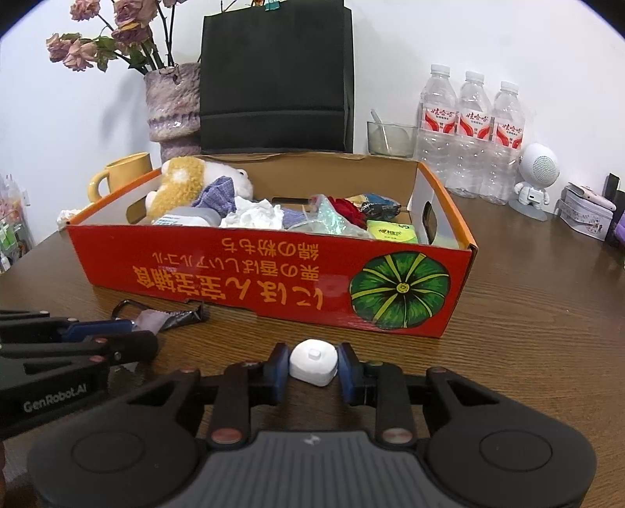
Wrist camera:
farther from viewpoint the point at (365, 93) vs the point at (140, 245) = the point at (365, 93)
